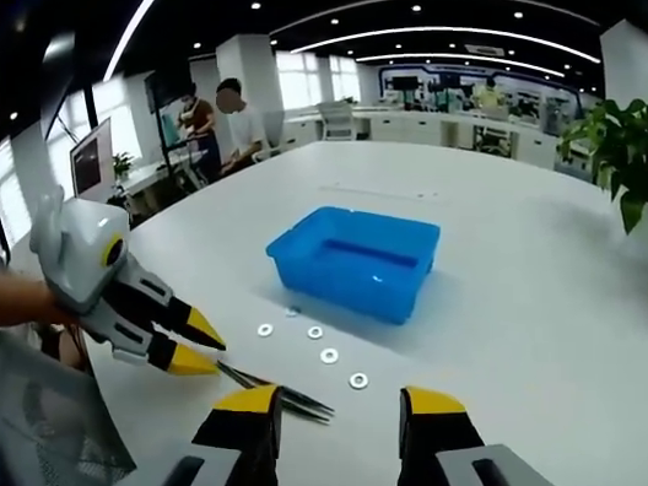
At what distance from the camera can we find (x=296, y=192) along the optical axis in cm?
60.1

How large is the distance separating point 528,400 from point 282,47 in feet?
18.321

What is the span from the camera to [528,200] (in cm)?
44.4

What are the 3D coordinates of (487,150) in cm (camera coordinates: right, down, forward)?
(291.5, -173.9, 377.4)

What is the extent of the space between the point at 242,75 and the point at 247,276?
379.6 centimetres

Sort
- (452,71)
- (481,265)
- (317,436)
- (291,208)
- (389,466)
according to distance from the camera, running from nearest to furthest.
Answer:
(389,466), (317,436), (481,265), (291,208), (452,71)

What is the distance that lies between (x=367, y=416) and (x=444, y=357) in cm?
8.8

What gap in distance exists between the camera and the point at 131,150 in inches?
114.98

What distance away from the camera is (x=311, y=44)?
3995 millimetres

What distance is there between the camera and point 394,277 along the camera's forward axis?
0.296 metres

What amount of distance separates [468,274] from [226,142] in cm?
432.8

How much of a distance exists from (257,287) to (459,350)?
0.245m

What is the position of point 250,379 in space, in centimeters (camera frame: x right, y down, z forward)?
(-6.8, 12.3, 20.4)

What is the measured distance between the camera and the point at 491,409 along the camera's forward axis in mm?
142

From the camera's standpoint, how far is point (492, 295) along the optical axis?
247 millimetres

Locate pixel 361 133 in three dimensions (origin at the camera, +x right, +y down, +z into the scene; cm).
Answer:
(43.0, -131.8, 286.8)

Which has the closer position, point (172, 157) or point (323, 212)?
point (323, 212)

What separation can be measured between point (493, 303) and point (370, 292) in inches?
5.77

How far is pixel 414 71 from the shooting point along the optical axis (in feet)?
15.614

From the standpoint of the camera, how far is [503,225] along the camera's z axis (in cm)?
36.8

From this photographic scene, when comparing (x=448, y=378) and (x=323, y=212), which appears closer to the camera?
(x=448, y=378)

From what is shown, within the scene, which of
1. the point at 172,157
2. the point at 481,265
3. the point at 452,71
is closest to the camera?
the point at 481,265

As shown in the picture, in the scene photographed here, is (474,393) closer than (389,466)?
No
